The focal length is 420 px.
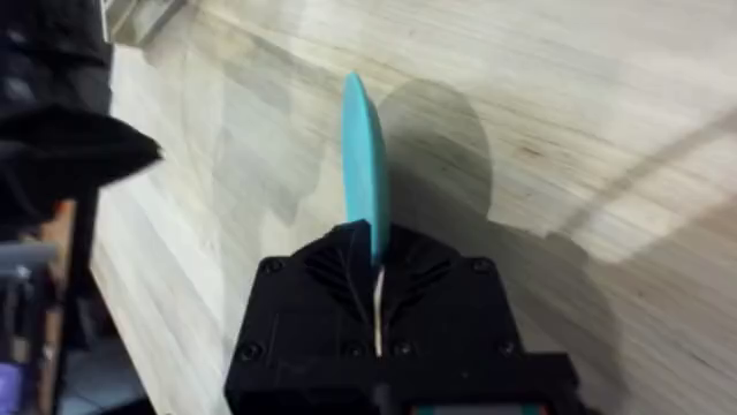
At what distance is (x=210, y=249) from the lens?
0.436m

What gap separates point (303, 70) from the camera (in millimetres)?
320

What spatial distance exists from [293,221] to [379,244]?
0.178 meters

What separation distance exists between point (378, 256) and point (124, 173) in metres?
0.151

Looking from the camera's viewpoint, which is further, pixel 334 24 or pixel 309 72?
pixel 309 72

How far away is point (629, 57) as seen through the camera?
0.172 m

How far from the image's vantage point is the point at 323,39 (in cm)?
30.3

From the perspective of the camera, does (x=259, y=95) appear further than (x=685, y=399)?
Yes

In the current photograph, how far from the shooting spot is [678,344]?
0.167m

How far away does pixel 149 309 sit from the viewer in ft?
1.840

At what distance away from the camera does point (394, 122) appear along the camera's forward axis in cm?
26.0

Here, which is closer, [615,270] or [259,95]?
[615,270]

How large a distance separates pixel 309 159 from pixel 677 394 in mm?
253

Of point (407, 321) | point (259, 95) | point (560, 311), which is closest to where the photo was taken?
point (407, 321)

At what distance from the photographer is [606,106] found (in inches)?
7.06

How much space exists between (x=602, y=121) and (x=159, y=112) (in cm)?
50.0

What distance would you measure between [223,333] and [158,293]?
0.170 metres

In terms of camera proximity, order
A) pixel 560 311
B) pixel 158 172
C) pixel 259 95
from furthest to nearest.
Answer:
pixel 158 172 > pixel 259 95 > pixel 560 311

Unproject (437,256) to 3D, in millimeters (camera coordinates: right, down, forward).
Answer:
(25, 21, 163)

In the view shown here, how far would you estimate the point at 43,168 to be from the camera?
7.65 inches

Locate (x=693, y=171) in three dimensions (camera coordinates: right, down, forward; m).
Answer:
(0.122, -0.012, 0.160)

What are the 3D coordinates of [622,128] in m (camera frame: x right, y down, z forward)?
(0.104, -0.030, 0.176)

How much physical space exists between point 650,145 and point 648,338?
0.079 m
